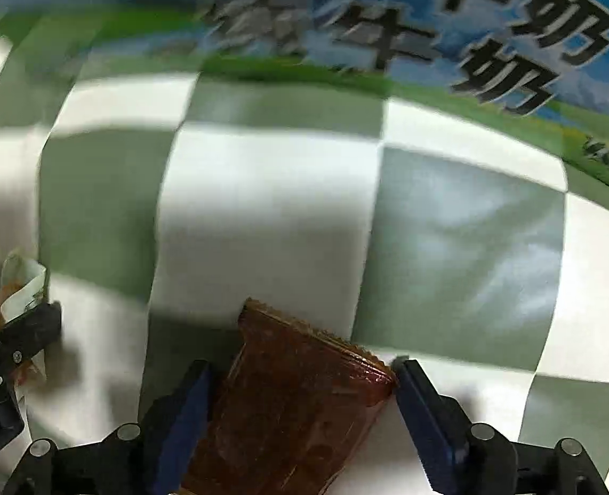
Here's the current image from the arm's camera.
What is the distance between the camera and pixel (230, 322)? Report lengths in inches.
approx. 4.1 in
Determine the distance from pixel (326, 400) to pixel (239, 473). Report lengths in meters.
approx. 0.041 m
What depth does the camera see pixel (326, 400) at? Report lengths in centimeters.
approx. 9.4 cm
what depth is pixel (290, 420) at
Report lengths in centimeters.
approx. 9.4 cm
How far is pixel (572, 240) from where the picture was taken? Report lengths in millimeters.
approx. 101 mm
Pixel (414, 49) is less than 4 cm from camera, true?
no
